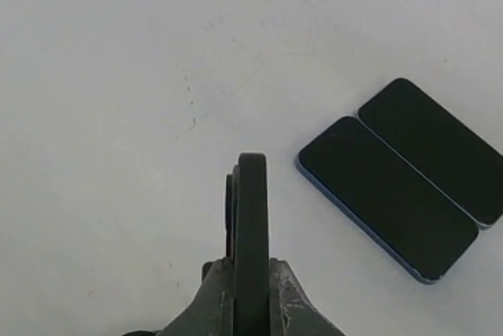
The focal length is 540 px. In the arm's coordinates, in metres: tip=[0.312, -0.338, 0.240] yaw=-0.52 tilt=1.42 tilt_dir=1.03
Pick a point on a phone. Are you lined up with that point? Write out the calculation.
Phone: at (376, 188)
Spot straight below the gripper: (254, 257)
Offset right in the picture ≈ 0.122 m
Offset up in the picture ≈ 0.163 m
Picture right, in the arm's axes = (cos(yaw), sin(yaw)) = (cos(-0.52), sin(-0.52)) = (0.868, -0.497)
Picture up, in the arm's axes = (-sin(yaw), cos(yaw)) = (0.497, 0.868)
Move = offset right × picture right + offset up × picture up = 0.122 × (0.868, -0.497) + 0.163 × (0.497, 0.868) = (0.187, 0.081) m
Goal = tip + move = (0.312, -0.338) + (0.187, 0.081) = (0.499, -0.257) m
Distance to move = √(0.187² + 0.081²) = 0.204 m
Lined up (within 0.02 m)? 0.204 ≥ 0.02, so no
